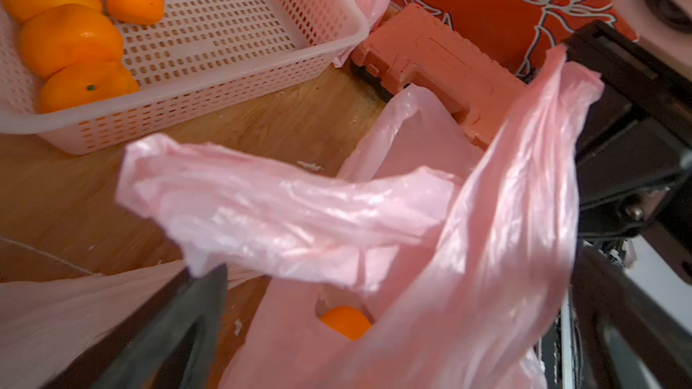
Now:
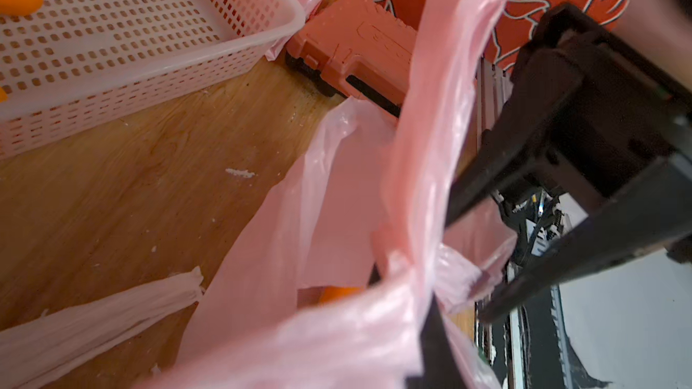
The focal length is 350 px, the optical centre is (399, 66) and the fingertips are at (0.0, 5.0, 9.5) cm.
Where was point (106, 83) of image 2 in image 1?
[208, 81]
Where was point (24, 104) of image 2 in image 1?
[151, 94]
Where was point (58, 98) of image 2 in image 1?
[174, 91]
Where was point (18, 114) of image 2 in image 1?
[148, 101]
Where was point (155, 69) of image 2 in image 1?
[245, 71]
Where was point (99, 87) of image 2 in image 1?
[203, 83]
